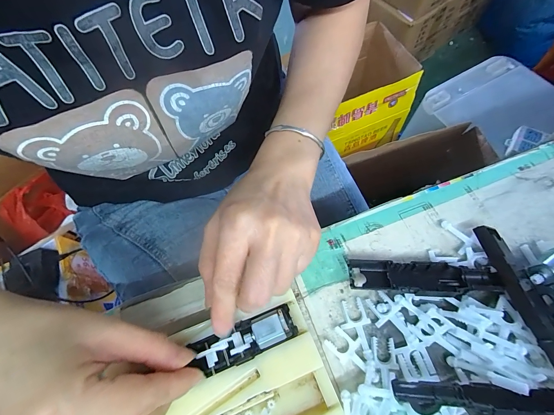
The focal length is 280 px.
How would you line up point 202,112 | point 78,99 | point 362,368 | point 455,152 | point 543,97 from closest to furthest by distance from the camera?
point 78,99, point 362,368, point 202,112, point 455,152, point 543,97

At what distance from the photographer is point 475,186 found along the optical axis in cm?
24.8

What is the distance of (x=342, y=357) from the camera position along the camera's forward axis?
7.79 inches

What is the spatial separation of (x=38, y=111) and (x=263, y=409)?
0.23m

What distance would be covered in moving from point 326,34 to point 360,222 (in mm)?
172

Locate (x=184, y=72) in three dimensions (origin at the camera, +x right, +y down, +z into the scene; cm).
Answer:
(-6.3, -9.1, 19.3)

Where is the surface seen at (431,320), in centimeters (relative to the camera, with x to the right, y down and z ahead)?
(10.7, 7.9, 19.7)

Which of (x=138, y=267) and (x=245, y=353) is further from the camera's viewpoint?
(x=138, y=267)

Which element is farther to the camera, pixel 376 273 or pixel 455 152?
pixel 455 152

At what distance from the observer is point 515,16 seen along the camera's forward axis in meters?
1.09

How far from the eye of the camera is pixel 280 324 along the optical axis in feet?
0.62

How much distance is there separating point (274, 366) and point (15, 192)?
0.82 m

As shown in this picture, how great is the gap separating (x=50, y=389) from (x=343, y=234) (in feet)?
0.66

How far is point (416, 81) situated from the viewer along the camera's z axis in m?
0.69

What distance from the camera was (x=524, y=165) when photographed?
0.25 m

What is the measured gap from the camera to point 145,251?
29.6 centimetres

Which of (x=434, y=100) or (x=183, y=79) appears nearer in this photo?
(x=183, y=79)

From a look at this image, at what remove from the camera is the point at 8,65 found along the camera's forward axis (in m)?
0.15

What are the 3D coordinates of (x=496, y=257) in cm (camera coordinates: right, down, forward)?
(15.9, 3.6, 20.5)

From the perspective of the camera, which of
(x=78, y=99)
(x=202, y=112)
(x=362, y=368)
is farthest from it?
(x=202, y=112)

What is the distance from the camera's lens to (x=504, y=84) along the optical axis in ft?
2.60

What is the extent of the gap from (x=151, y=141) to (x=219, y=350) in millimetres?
158

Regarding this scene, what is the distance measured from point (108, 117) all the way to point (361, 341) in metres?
0.23
